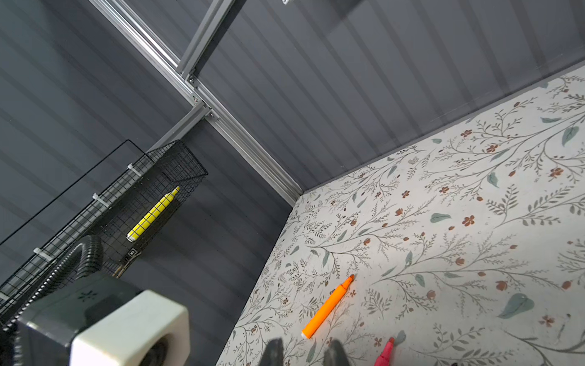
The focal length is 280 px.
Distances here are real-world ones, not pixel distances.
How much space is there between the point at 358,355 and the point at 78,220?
551 mm

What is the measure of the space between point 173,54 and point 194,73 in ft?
0.213

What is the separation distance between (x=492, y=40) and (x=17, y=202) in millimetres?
870

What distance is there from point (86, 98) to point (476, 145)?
31.08 inches

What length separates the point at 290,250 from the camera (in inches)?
26.76

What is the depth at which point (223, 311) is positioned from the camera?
0.677 meters

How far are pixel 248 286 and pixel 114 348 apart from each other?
68.6cm

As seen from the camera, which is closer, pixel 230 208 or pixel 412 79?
pixel 412 79

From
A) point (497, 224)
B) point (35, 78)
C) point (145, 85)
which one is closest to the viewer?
point (497, 224)

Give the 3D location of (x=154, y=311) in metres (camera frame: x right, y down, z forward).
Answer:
(-0.050, 0.044, 0.103)

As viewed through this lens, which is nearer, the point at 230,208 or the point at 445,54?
the point at 445,54

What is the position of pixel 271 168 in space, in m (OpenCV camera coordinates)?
(-0.065, -0.042, 0.885)

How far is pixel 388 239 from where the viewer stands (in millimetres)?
453

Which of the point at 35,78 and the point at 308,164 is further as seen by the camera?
the point at 308,164

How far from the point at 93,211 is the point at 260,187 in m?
0.418

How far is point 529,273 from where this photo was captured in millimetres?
268

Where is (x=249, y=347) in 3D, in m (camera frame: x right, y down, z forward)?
(-0.083, 0.301, 0.535)

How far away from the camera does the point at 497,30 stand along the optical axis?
0.452m

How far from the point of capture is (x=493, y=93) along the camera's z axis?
1.680 feet

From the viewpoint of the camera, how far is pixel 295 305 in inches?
20.45

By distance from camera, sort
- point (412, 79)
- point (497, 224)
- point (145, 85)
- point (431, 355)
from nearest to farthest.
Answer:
point (431, 355) < point (497, 224) < point (412, 79) < point (145, 85)

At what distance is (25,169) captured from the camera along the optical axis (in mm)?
545

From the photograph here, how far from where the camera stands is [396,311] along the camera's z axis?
0.350 metres
